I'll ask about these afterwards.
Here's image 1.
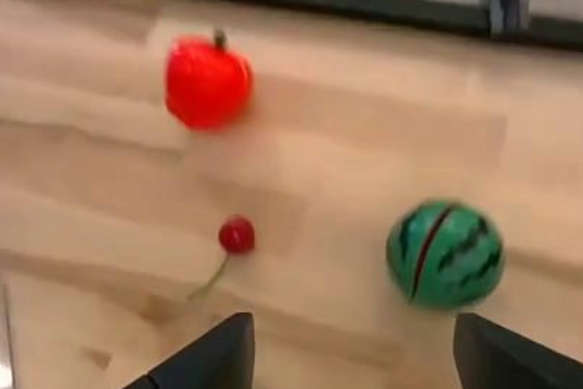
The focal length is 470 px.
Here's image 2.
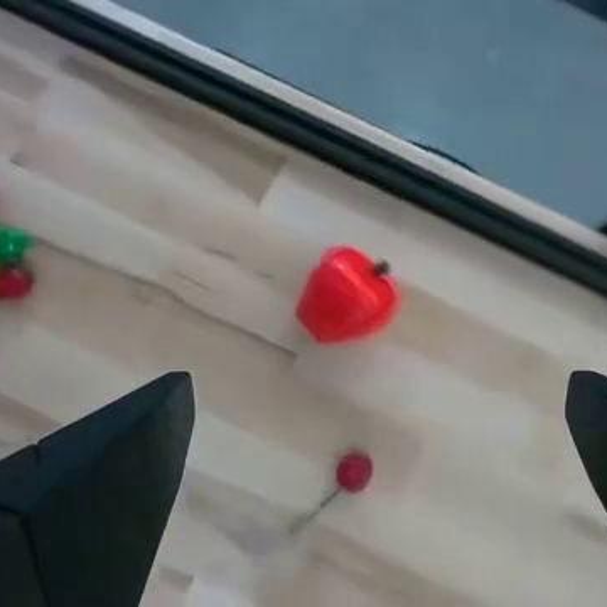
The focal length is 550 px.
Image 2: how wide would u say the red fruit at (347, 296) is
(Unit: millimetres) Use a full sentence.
The red fruit at (347, 296) measures 55 millimeters across.
